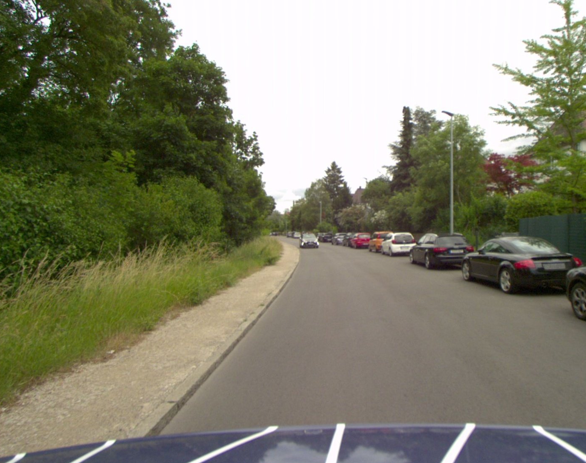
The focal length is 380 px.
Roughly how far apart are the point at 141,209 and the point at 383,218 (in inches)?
1223

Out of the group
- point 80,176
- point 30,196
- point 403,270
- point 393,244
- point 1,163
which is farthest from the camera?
point 393,244

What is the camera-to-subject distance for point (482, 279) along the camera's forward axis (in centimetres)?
965

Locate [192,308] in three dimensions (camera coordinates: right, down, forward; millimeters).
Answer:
(-1949, 1561, 8116)

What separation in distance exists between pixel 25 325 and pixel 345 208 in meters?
53.6

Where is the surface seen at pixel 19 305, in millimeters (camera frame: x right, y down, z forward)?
(-3216, 886, 5091)

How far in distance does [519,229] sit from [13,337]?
16962 millimetres

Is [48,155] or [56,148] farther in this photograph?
[56,148]

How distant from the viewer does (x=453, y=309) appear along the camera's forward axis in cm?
773

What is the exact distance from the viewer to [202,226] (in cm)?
1399

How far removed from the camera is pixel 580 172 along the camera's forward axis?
1721 centimetres

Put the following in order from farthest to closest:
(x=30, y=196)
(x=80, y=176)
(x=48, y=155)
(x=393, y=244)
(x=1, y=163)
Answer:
(x=393, y=244) > (x=80, y=176) > (x=48, y=155) > (x=1, y=163) > (x=30, y=196)

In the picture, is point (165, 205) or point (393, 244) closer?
point (165, 205)

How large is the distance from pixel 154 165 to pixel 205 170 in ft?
7.20

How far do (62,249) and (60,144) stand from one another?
617cm

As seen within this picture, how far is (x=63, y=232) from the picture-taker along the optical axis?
6.83m

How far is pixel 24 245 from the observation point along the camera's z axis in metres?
6.22

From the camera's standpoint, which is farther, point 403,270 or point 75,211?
point 403,270

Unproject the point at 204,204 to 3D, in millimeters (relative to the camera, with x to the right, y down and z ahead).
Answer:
(-2942, -923, 13898)

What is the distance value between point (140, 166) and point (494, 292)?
15245 millimetres

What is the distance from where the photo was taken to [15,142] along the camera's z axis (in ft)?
38.2

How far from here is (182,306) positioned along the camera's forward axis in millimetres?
7834

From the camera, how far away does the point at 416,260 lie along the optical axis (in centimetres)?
1698
